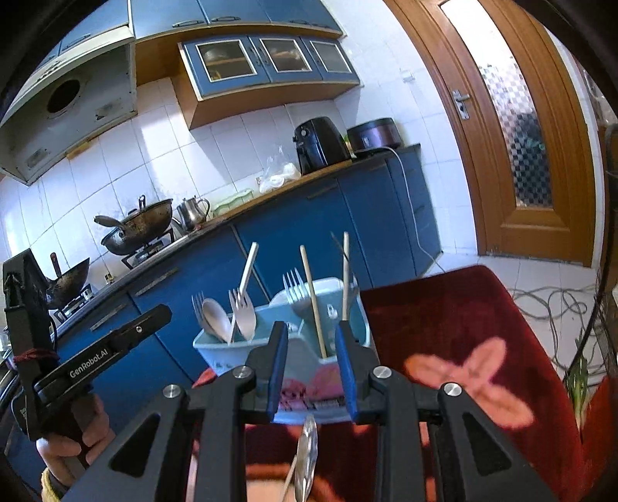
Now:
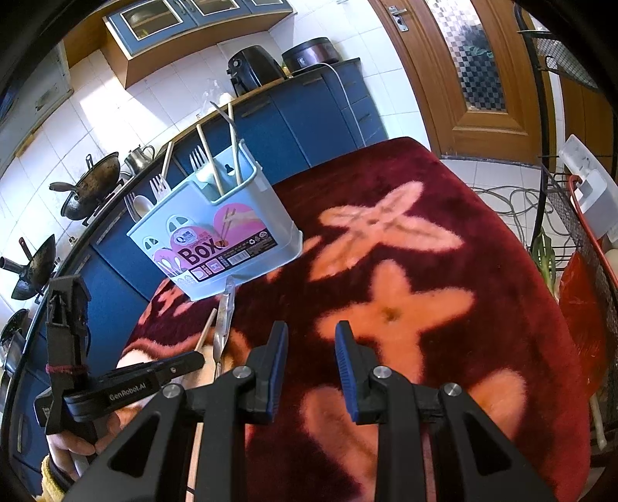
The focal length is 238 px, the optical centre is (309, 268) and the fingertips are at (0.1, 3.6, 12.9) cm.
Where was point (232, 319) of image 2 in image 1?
[316, 464]
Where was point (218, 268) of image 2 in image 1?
[299, 407]
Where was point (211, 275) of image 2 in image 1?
[289, 410]
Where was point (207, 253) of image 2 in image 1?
[294, 396]
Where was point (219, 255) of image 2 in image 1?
[306, 399]
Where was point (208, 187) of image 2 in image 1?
[306, 327]
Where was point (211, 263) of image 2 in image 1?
[294, 402]
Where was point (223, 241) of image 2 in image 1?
[316, 391]
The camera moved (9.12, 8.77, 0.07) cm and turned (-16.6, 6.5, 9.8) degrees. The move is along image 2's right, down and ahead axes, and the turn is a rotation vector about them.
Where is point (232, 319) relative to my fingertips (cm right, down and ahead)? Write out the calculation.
Same point in image 1: (316, 464)
Lens distortion: too large to triangulate
Depth ~ 23.5 cm
Right of the camera ~ -8.1 cm
Down from the camera ~ 5.4 cm
Offset = (right, down, depth) - fingertips = (-8.1, 5.4, 23.5) - (0.1, 3.6, 12.9) = (-8.2, 1.8, 10.6) cm
Would the fingertips close on that exact spot? no
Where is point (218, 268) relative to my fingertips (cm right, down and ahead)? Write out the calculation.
Same point in image 1: (299, 407)
Lens distortion: too large to triangulate
Depth ~ 27.1 cm
Right of the camera ~ -11.1 cm
Down from the camera ~ 0.1 cm
Offset = (right, down, depth) - fingertips = (-11.1, 0.1, 27.1) - (0.1, 3.6, 12.9) = (-11.2, -3.5, 14.2) cm
Would the fingertips close on that exact spot? no
